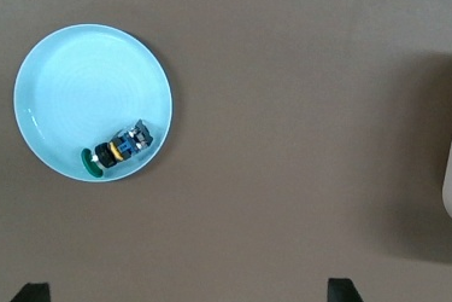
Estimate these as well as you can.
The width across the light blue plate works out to 18.5 centimetres.
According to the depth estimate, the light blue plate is 55.3 centimetres from the camera.
